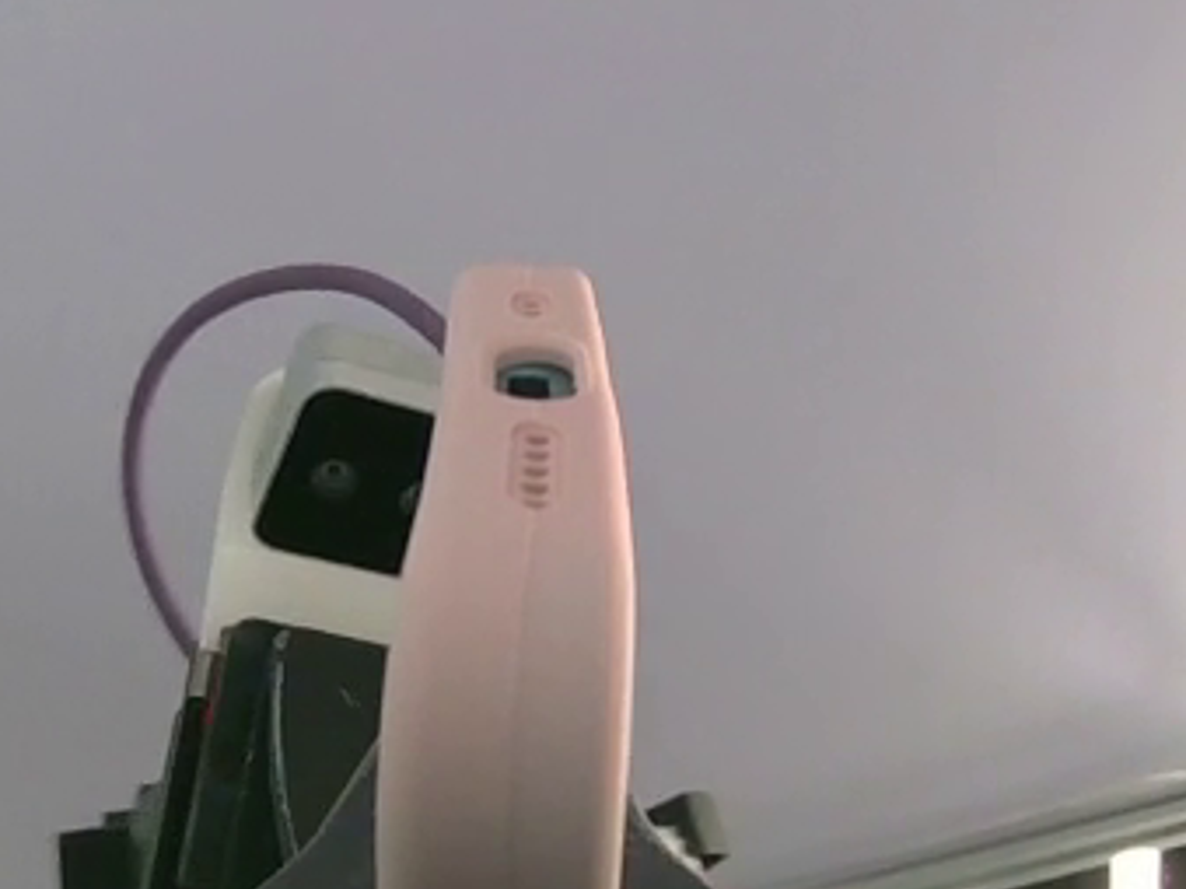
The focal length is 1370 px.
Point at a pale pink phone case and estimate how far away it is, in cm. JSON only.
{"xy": [505, 743], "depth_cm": 7.3}
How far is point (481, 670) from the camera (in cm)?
7.4
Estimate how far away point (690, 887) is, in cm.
9.7
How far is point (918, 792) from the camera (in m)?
0.940
